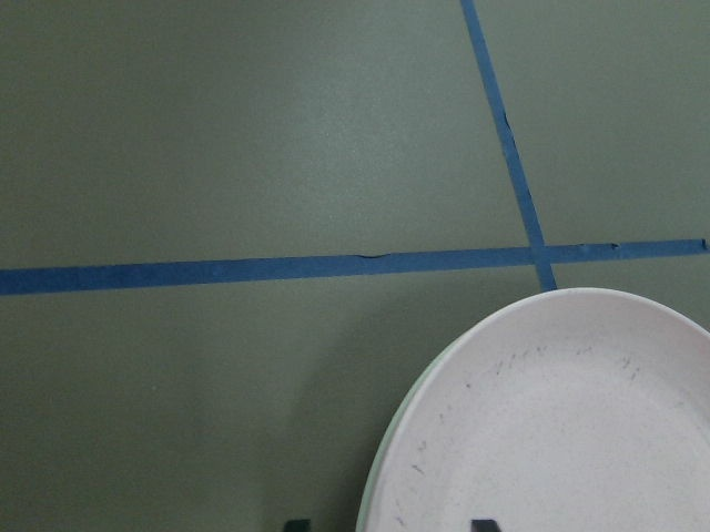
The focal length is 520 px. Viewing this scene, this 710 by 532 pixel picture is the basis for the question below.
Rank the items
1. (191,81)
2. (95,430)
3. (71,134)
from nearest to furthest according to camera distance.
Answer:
(95,430), (71,134), (191,81)

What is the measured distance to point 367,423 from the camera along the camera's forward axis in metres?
0.21

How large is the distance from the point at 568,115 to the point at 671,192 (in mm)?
80

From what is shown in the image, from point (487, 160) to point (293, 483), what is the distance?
0.625 ft

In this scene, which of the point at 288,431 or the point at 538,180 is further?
the point at 538,180

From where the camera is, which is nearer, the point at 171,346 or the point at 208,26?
the point at 171,346

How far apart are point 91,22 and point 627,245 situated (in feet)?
0.97

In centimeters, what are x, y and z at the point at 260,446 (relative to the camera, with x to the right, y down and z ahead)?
(-3.7, 6.9, 20.0)

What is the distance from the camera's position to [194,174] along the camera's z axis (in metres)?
0.23

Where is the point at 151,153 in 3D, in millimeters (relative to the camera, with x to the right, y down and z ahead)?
(-89, -50, 225)

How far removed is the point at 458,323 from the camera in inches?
9.60

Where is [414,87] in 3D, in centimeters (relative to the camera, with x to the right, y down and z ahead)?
(3.2, -10.0, 28.3)

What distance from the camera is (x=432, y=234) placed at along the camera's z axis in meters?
0.26

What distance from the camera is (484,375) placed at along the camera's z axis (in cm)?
21.3

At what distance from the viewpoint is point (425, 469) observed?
19.5cm

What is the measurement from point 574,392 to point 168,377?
0.17 m

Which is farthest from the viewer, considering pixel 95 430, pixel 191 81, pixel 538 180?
pixel 538 180

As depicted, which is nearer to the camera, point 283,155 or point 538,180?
point 283,155

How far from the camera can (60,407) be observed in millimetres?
184

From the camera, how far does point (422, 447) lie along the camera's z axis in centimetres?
19.4

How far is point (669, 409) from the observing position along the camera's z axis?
24.3cm

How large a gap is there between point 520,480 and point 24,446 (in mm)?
188

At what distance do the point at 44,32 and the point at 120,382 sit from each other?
15.9 cm
